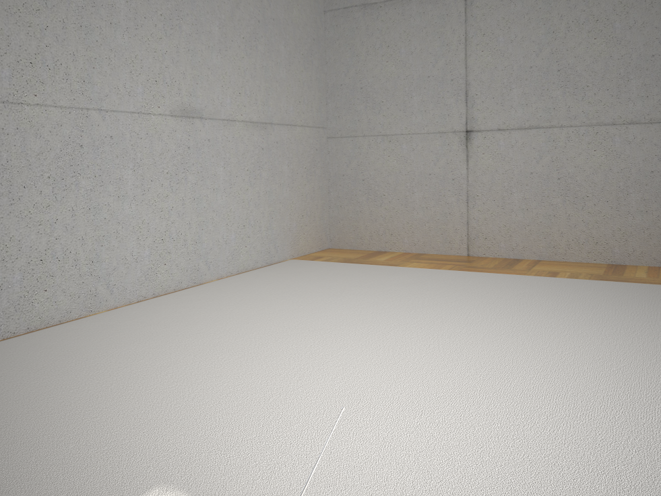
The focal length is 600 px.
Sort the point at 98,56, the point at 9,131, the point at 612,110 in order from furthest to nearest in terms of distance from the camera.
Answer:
the point at 612,110 > the point at 98,56 > the point at 9,131

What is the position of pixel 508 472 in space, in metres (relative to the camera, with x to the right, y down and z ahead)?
(0.48, 0.60, 1.66)

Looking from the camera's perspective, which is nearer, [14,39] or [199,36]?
[14,39]

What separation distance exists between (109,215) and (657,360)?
295 cm

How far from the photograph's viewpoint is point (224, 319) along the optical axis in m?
3.32

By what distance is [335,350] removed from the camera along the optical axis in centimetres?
273

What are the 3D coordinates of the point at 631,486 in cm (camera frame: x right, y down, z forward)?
(77, 61, 158)

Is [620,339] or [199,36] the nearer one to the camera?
[620,339]

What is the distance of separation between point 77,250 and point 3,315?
518mm

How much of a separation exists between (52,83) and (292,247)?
2621 millimetres

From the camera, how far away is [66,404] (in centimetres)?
221

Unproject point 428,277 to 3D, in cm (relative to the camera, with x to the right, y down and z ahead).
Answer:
(71, 21, 435)

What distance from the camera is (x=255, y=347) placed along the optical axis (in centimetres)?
281

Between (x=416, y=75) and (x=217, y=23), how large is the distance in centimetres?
187

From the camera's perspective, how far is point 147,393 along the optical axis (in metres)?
2.29

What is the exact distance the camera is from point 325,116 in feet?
18.8

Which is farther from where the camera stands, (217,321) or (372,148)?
(372,148)

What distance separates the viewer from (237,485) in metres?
1.64

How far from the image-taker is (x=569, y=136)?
15.4 feet

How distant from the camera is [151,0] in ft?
12.2

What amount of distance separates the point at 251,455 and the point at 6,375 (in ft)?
4.39

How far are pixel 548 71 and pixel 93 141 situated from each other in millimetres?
3478

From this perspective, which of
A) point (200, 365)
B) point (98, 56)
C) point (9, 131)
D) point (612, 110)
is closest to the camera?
point (200, 365)
